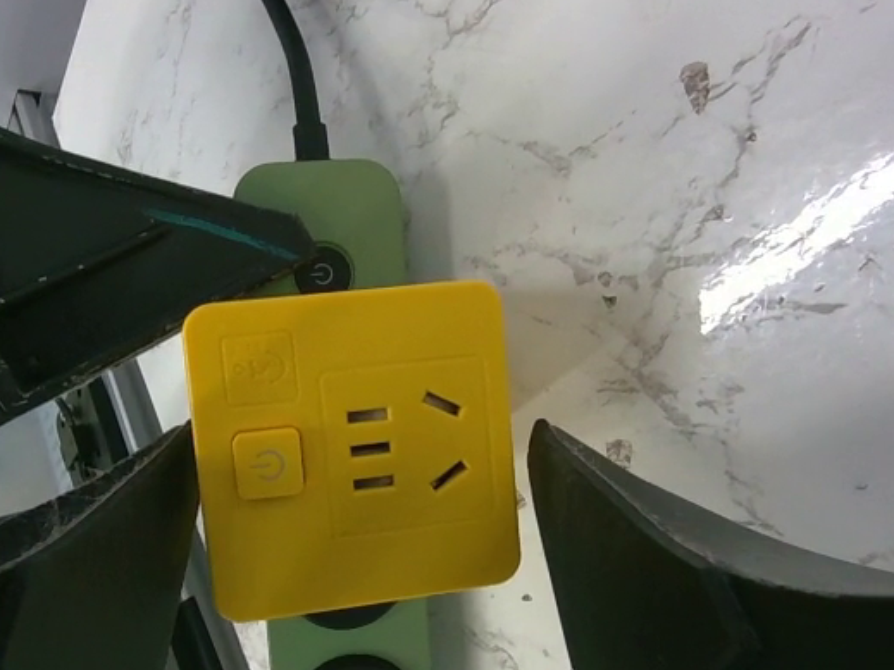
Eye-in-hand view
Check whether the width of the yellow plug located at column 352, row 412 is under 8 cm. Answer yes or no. yes
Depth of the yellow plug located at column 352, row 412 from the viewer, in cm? 12
